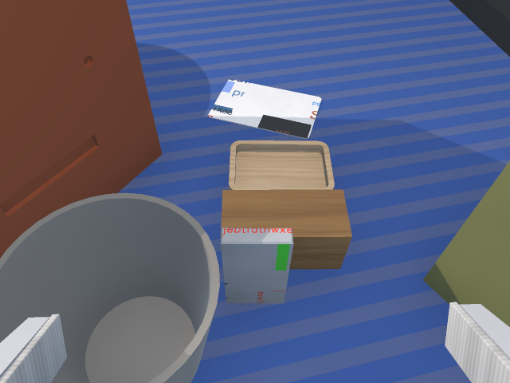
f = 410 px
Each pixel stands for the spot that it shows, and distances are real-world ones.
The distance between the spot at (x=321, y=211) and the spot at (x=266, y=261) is 0.05 m.
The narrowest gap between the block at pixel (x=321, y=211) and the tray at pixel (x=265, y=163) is 0.02 m.
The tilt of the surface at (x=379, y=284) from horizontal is 0°.
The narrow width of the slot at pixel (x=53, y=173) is 0.01 m.
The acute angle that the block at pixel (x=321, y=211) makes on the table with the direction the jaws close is 1°.
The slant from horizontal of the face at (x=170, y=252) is 80°.
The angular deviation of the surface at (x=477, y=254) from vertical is 0°.
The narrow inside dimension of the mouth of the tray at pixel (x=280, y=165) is 0.04 m.
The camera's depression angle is 51°.
